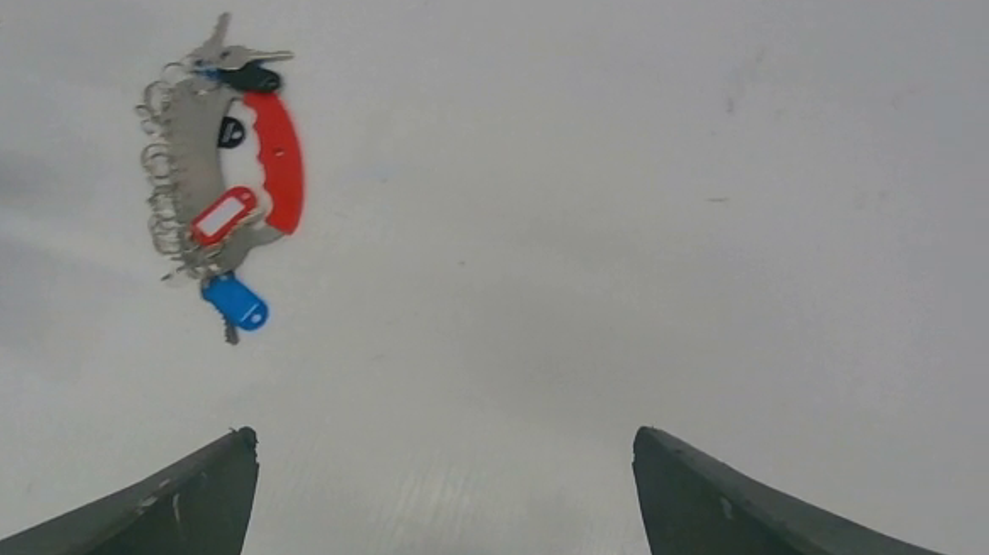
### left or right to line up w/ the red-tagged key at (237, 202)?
left

